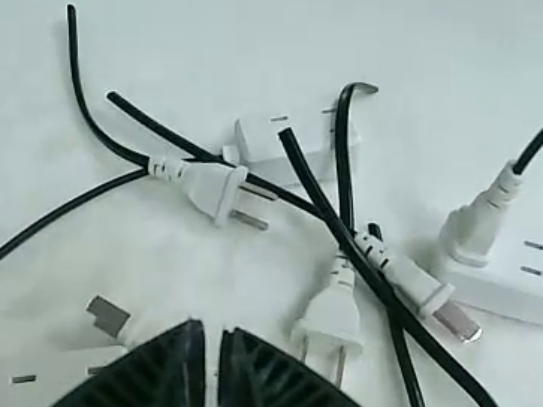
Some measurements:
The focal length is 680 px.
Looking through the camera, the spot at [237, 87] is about 12.6 inches away.
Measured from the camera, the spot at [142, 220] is 10.3 inches away.
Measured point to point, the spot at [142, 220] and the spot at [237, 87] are 3.6 inches apart.
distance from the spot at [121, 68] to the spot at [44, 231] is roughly 4.1 inches
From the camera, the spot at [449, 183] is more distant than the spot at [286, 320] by 2.1 inches.
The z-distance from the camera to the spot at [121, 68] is 12.7 inches.
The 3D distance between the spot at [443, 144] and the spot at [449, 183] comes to 0.9 inches.
